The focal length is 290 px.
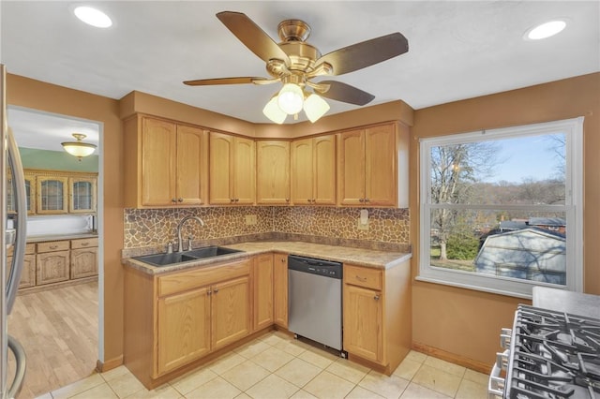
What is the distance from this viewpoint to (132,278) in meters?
2.44

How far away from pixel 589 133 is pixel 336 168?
193 cm

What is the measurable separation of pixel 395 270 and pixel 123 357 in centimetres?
247

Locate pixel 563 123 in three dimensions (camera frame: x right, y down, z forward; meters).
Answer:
(1.93, -0.56, 2.14)

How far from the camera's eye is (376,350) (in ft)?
7.88

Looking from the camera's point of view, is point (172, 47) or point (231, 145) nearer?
point (172, 47)

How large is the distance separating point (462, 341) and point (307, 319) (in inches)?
54.1

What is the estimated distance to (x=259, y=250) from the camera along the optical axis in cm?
299

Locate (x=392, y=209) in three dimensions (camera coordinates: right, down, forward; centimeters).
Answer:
(94, 10, 298)

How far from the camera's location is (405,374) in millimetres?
2418

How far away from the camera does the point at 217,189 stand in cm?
300

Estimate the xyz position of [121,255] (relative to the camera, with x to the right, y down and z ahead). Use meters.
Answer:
(-1.55, 0.48, 2.54)

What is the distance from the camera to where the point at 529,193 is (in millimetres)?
2334

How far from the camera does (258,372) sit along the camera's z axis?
2432 mm

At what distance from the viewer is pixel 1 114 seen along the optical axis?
80cm

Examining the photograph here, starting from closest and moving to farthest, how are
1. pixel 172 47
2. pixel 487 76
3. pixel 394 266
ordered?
pixel 172 47
pixel 487 76
pixel 394 266

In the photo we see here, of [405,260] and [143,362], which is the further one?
[405,260]

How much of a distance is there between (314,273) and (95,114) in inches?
91.6

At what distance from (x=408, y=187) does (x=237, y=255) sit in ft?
5.76

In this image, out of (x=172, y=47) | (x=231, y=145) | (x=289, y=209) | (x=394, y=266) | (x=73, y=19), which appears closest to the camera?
(x=73, y=19)

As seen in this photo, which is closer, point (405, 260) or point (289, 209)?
point (405, 260)

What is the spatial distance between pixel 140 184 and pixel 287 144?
5.36 feet

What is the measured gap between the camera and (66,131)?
374 cm
